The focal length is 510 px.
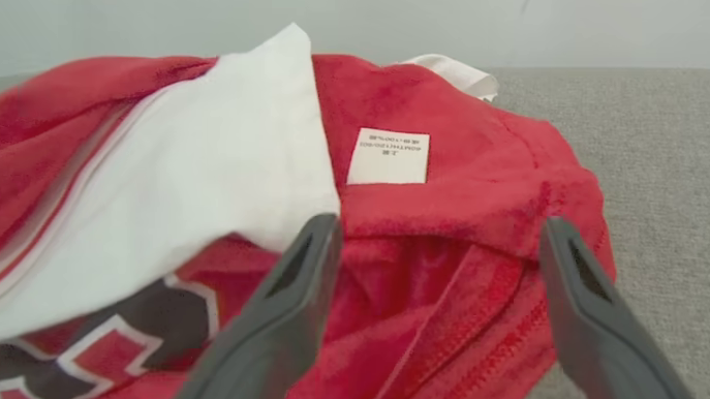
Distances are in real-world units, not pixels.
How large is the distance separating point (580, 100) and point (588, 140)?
4.5cm

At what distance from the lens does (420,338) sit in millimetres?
130

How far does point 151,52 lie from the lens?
0.70 m

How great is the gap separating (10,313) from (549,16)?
0.49 metres

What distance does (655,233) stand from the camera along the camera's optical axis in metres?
0.17

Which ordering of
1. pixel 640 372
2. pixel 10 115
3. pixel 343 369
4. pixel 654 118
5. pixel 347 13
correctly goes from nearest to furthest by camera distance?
1. pixel 640 372
2. pixel 343 369
3. pixel 10 115
4. pixel 654 118
5. pixel 347 13

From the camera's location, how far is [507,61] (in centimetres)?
52.8

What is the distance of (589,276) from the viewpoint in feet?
0.29

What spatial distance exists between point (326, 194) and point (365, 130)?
0.162 feet

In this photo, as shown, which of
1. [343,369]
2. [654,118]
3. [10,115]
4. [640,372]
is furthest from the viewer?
[654,118]

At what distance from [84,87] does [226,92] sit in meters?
0.06

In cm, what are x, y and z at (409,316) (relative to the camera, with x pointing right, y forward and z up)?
(1.4, 13.7, -3.1)

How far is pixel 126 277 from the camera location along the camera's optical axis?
0.14m

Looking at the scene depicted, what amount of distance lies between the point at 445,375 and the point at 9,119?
160 millimetres

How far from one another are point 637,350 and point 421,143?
116 mm

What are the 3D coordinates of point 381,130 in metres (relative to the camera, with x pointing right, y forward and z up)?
(0.009, 0.183, 0.025)

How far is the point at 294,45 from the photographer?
0.614 ft

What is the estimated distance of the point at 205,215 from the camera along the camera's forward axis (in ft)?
0.43

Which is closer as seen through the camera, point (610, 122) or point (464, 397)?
point (464, 397)

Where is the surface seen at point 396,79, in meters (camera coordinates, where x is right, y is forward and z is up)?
(0.016, 0.198, 0.047)

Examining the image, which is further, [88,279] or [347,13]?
[347,13]

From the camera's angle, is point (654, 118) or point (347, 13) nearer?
point (654, 118)

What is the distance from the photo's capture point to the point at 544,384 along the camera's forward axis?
14.0 cm
